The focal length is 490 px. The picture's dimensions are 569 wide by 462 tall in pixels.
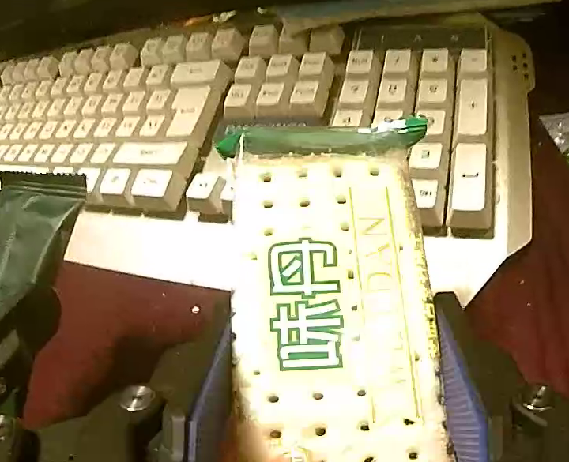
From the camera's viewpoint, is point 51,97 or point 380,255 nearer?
point 380,255

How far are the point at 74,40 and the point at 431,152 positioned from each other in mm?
300

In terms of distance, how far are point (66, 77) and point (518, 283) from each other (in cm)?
31.8

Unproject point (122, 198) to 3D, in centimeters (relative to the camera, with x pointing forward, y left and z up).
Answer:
(24.7, 8.6, 1.6)

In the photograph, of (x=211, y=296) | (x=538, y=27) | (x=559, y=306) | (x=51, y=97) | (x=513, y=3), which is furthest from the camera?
(x=51, y=97)

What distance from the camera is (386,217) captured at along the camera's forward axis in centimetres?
11.8

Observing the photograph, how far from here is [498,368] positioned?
8.6 cm

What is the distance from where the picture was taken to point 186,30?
0.299 m

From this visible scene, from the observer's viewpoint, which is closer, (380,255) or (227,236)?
(380,255)

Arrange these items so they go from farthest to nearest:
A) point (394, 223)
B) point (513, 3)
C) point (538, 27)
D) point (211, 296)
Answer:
1. point (538, 27)
2. point (513, 3)
3. point (211, 296)
4. point (394, 223)

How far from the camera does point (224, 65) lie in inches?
10.59

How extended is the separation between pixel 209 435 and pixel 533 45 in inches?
11.16

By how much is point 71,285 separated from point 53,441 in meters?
0.185

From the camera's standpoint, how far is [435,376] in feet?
0.329

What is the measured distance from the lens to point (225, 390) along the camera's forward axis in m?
0.100

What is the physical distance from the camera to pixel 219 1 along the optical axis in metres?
0.285

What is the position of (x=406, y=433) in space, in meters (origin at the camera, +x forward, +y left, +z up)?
(0.095, -0.025, -0.044)

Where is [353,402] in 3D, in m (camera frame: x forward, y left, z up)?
(0.099, -0.014, -0.037)

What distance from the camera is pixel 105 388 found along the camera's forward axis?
7.85 inches

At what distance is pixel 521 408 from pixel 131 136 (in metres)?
0.246

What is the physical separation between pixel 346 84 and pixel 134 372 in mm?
167

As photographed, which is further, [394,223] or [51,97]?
[51,97]

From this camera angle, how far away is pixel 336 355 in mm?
104
